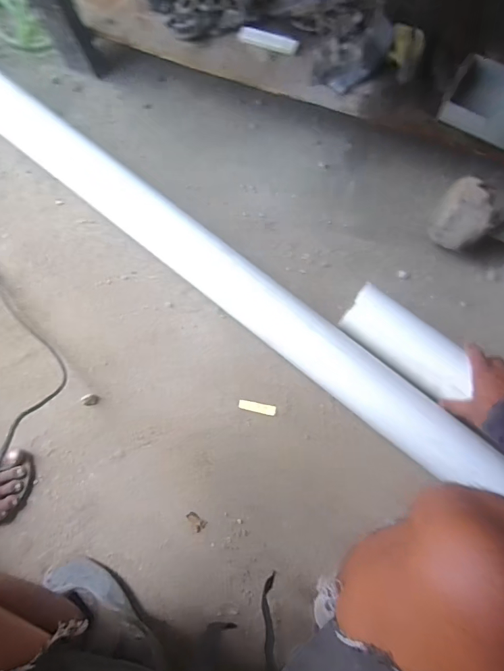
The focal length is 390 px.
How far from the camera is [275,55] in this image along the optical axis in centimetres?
69.9

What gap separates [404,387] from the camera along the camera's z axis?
57.6cm

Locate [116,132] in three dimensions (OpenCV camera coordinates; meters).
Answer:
(-0.274, -0.411, 0.788)

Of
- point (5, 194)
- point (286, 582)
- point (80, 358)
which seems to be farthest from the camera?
point (5, 194)

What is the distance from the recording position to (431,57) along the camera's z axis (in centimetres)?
65.5

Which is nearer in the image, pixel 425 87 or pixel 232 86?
pixel 425 87

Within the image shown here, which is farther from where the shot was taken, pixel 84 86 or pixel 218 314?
pixel 84 86

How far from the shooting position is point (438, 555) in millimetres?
245

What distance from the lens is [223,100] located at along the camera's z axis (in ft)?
2.54

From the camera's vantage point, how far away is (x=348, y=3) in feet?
2.19

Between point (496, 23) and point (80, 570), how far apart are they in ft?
3.74

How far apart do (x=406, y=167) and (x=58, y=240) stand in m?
0.68

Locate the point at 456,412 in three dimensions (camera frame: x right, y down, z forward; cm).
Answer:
(30.2, 11.4, 57.5)

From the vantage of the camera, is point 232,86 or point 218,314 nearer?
point 218,314

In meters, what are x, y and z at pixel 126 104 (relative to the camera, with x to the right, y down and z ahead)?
(-0.255, -0.468, 0.788)

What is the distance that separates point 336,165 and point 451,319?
1.190ft

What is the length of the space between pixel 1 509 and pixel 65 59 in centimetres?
84.8

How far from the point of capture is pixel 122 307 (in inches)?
27.55

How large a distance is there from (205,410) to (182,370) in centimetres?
8.1

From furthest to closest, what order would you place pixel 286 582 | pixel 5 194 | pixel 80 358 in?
1. pixel 5 194
2. pixel 80 358
3. pixel 286 582

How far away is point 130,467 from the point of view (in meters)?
0.65

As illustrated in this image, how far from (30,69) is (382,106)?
71.9cm

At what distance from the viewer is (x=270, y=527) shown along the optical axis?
633 millimetres
